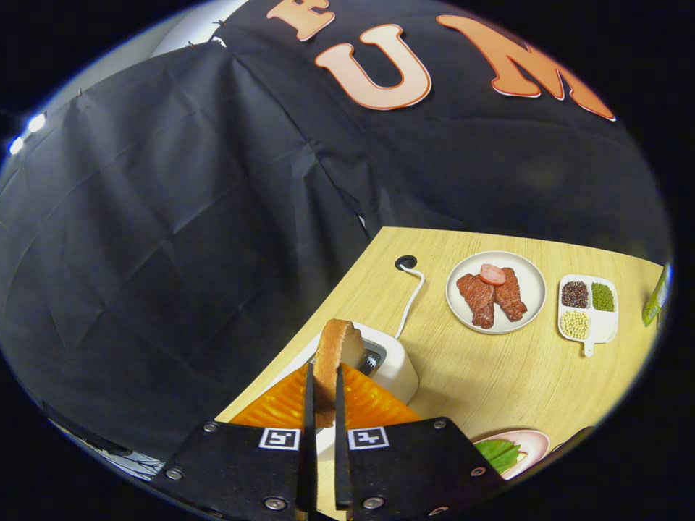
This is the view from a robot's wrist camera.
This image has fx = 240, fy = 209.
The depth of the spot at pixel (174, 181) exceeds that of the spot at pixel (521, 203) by 80 millimetres.
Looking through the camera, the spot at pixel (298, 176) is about 827 millimetres away.
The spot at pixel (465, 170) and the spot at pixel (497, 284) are 386 millimetres apart.
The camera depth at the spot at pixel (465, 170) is 561 millimetres.
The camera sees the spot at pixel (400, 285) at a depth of 529 millimetres.
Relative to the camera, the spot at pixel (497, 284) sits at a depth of 377 millimetres.
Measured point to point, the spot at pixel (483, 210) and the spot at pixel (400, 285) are 380 millimetres apart.
